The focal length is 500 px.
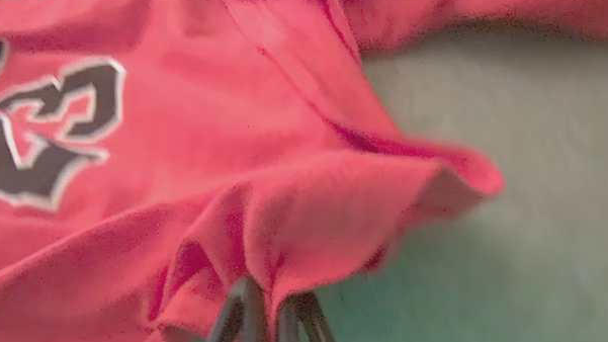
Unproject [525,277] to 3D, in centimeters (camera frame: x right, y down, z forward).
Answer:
(5.9, 2.9, 13.4)

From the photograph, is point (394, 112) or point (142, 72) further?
point (142, 72)

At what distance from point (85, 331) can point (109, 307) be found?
0.035 feet

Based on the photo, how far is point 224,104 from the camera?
0.618ft

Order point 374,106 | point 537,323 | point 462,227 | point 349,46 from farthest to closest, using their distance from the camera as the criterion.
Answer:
point 349,46
point 374,106
point 462,227
point 537,323

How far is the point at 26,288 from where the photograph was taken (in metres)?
0.125

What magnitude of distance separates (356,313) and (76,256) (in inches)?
3.03

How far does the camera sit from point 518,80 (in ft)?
0.628

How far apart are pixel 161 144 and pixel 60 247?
64mm

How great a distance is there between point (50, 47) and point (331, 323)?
206mm

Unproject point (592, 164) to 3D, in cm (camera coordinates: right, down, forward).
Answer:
(8.7, -0.1, 15.9)

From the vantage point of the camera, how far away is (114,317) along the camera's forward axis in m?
0.127

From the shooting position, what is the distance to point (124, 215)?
131 millimetres

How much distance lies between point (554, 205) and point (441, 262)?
3.8 cm

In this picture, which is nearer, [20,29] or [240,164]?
[240,164]

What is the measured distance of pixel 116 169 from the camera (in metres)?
0.170

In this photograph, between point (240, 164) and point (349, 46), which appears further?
point (349, 46)

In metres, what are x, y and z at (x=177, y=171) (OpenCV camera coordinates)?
(-0.043, 0.000, 0.168)

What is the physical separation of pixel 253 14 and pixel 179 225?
0.129m

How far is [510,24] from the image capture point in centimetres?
21.7

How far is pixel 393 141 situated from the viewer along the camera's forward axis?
15.6 centimetres

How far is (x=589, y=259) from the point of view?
0.447ft

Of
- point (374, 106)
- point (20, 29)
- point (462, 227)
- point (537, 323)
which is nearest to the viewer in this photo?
point (537, 323)
